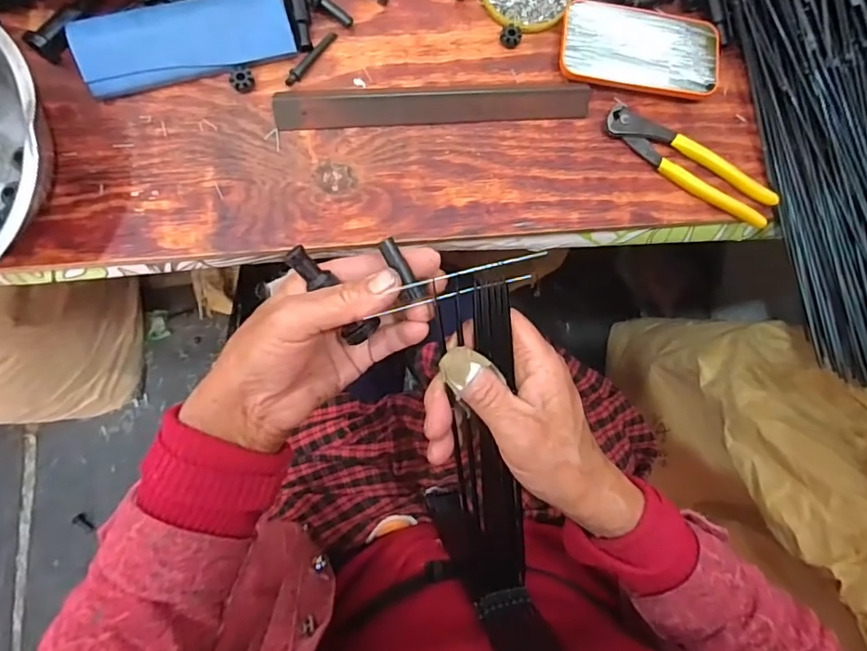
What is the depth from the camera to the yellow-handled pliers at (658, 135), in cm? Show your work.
Edge pixels: (604, 121), (769, 220)
Actual span across the line of sight ≈ 17.0 cm
Span in pixels = √((769 − 604)² + (220 − 121)²) = 192 px
Focal length ≈ 540 px
Distance from the camera = focal length × actual span ÷ span in pixels = 540 × 17.0 ÷ 192 = 47.8 cm
